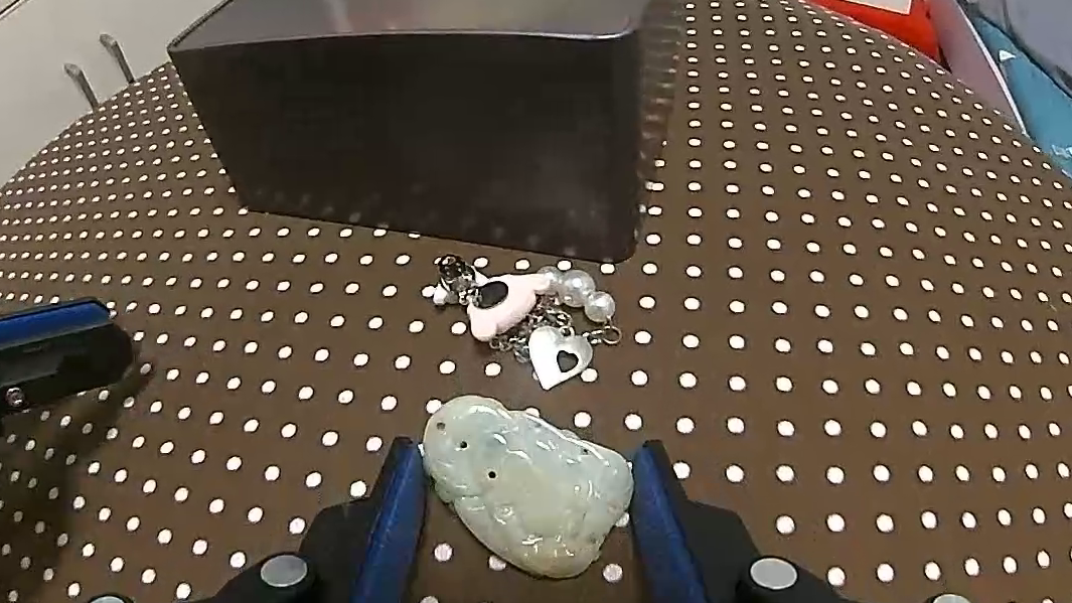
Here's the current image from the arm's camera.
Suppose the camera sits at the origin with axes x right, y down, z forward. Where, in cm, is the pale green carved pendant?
(0.0, 3.6, 11.5)

